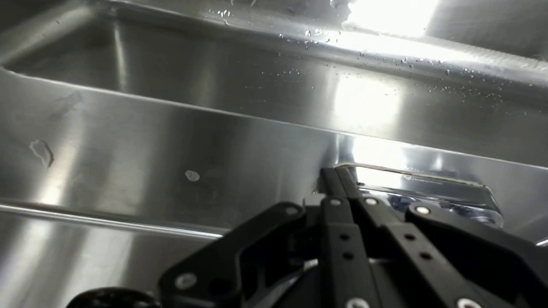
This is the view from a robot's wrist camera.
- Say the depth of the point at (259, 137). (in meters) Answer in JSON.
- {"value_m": 0.235}
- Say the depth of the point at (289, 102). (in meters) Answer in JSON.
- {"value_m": 0.252}
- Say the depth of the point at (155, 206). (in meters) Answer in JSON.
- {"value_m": 0.285}
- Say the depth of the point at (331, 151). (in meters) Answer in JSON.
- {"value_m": 0.241}
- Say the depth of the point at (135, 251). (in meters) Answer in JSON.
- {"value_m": 0.282}
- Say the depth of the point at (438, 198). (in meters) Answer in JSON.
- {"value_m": 0.249}
